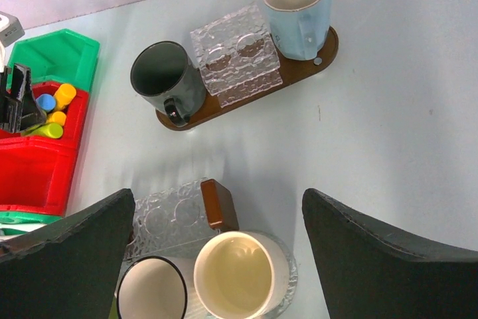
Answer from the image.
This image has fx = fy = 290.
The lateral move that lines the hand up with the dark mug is 8.4 centimeters to the left.
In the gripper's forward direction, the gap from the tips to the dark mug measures 30.9 centimeters.
